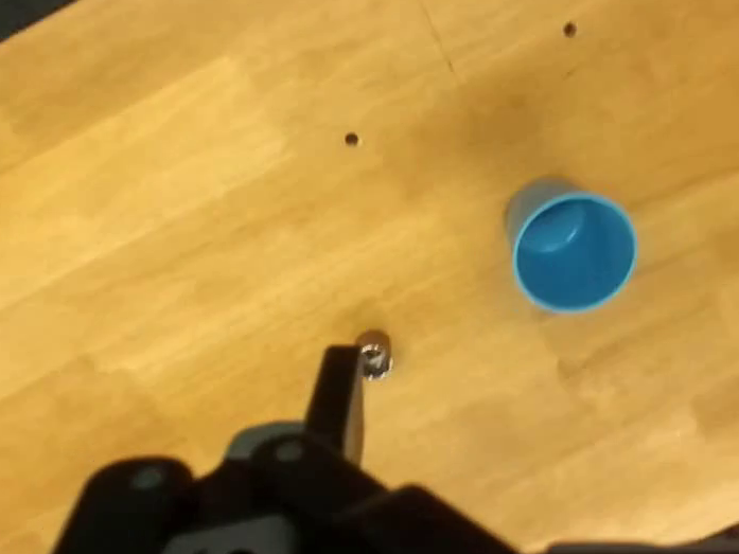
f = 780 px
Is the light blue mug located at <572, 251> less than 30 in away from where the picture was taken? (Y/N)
Y

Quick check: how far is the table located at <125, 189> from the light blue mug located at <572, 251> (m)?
They're about 0.307 m apart.

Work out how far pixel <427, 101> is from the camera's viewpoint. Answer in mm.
Approximately 517 mm.

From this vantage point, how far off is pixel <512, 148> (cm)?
52.7 cm or so.

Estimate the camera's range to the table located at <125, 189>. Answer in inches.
The camera is 21.3 in from the table located at <125, 189>.

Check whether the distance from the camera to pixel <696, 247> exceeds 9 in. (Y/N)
Y

